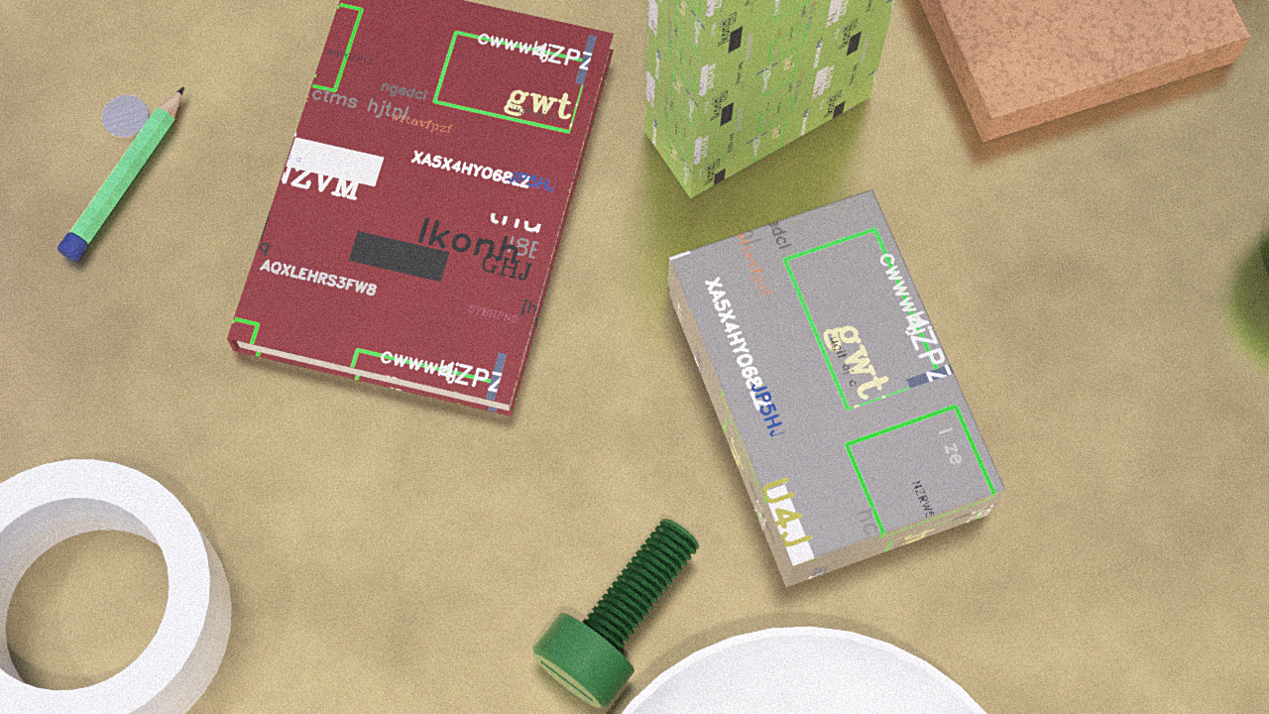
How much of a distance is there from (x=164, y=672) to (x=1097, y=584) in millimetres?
376

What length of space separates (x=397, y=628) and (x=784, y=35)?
0.28m

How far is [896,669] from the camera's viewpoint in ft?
2.55

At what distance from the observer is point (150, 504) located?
79.8 centimetres

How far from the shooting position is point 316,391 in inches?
34.06

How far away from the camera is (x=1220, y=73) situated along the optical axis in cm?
92.1

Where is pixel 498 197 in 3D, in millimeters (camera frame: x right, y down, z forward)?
(-59, -69, 879)

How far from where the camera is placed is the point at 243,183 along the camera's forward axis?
89.8 centimetres

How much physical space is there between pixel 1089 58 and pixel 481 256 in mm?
280

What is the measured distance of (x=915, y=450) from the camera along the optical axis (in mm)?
819

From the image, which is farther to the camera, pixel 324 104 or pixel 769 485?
pixel 324 104

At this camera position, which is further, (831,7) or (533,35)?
(533,35)

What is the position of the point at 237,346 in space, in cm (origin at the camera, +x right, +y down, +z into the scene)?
(-16.9, -0.4, 86.8)

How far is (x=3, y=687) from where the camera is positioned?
2.535 ft

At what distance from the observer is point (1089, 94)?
898 mm

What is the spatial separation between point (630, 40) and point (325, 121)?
0.14 metres
